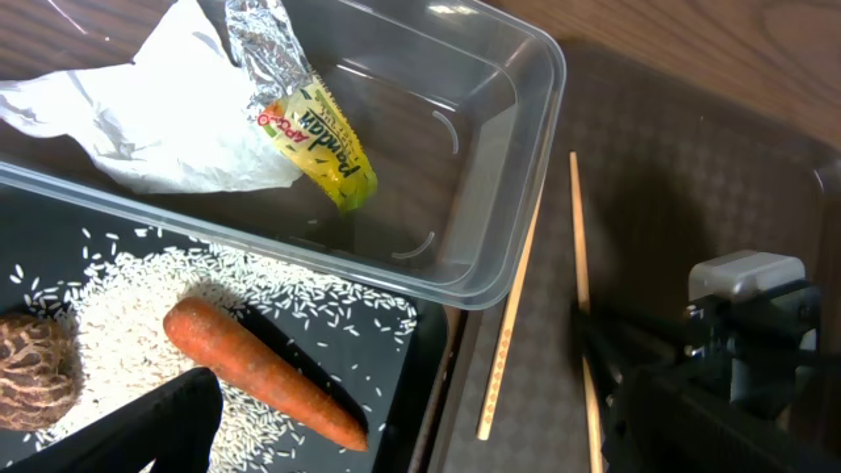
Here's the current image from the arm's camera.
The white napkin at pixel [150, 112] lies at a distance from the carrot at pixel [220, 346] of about 13.3 cm.
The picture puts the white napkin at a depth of 23.2 cm.
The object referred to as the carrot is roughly 13.1 cm long.
